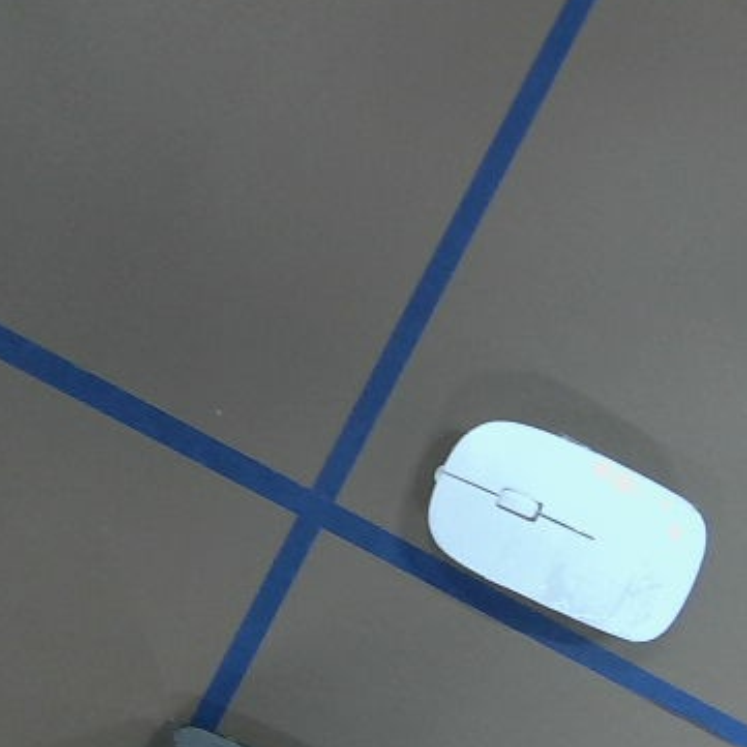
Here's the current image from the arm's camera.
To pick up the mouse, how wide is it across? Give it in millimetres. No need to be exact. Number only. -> 58
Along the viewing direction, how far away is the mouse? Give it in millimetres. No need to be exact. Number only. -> 348
